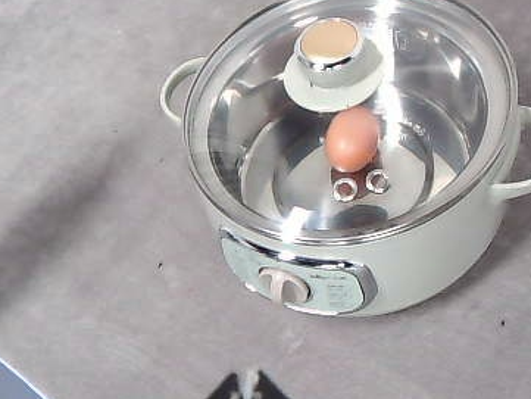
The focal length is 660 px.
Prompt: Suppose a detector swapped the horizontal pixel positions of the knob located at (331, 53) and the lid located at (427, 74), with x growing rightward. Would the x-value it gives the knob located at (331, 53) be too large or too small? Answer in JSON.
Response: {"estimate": "too large"}

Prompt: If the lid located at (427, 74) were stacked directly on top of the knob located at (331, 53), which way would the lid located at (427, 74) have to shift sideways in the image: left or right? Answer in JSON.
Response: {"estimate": "left"}

